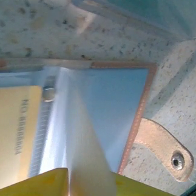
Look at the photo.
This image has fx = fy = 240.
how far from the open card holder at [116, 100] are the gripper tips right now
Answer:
Close to 61 mm.
